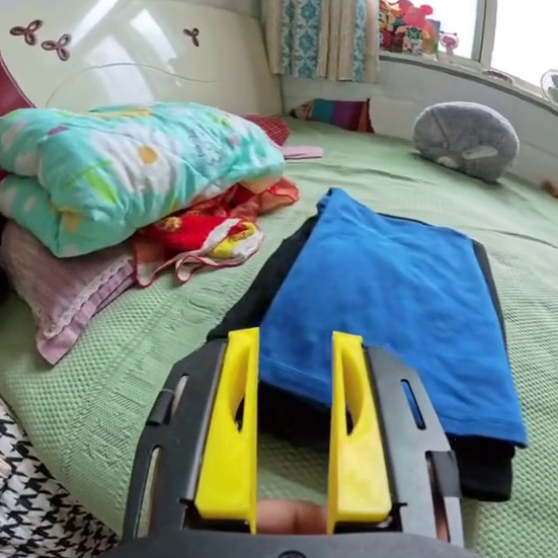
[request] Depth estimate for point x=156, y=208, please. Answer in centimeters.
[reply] 37.9 centimeters.
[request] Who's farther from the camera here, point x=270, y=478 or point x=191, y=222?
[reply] Point x=191, y=222 is the farther one.
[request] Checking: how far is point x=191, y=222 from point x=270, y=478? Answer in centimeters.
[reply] Best guess: 38.7 centimeters.
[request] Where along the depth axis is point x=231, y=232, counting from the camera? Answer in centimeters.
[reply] 48.9 centimeters.
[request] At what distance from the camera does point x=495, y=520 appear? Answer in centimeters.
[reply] It's roughly 15.2 centimeters from the lens.
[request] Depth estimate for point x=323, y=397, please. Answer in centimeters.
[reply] I'd say 20.2 centimeters.
